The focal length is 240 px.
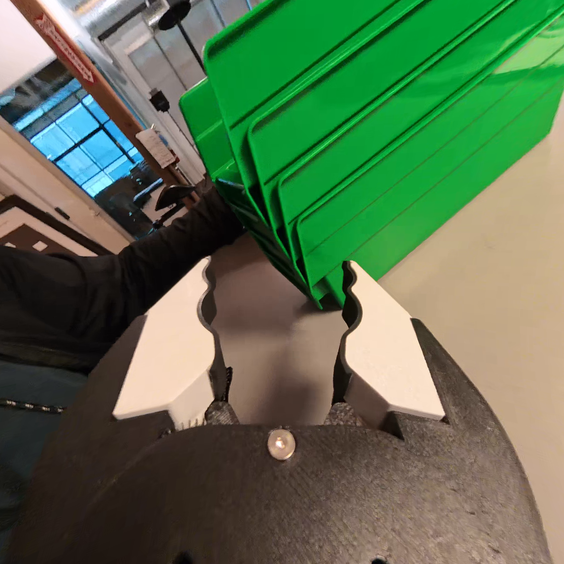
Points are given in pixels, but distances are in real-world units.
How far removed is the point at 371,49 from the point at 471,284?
155 millimetres

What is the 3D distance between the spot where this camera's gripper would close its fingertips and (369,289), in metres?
0.064

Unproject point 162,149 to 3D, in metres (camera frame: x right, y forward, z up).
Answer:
(-1.159, 2.286, 1.275)

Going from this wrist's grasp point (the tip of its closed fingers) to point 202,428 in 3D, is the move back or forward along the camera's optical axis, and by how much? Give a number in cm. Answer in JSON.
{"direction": "back", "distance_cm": 10.0}

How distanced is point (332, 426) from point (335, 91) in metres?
0.139

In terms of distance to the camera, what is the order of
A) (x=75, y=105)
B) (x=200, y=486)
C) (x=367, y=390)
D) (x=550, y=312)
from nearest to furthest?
(x=200, y=486) → (x=367, y=390) → (x=550, y=312) → (x=75, y=105)

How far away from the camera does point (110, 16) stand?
347.4 cm

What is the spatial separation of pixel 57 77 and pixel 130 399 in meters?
5.583

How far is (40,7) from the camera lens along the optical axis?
183.3 cm

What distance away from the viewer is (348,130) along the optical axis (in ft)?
0.413

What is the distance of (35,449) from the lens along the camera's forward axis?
214mm

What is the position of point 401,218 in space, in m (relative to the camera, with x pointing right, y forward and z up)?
(0.092, 0.182, 0.049)

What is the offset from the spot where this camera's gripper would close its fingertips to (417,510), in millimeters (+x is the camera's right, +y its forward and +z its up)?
(26, -111, -56)

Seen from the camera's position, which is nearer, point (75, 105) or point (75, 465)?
point (75, 465)

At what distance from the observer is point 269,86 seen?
101mm

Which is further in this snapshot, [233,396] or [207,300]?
[233,396]

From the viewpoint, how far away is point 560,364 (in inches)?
4.69

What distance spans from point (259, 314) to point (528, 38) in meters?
0.283

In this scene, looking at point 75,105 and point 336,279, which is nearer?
point 336,279

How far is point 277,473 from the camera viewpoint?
0.152 ft

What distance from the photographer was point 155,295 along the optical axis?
1.411ft

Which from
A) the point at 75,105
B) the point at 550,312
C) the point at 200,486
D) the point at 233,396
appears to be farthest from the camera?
the point at 75,105

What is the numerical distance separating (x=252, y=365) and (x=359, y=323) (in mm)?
152

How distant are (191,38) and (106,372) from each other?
20.861 feet

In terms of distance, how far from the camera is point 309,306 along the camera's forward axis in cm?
23.0

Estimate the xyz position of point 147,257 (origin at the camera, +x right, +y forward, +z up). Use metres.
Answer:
(-0.242, 0.424, 0.045)

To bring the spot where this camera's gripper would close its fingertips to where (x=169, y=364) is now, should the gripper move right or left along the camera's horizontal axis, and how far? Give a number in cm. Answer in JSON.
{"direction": "left", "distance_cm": 3.2}
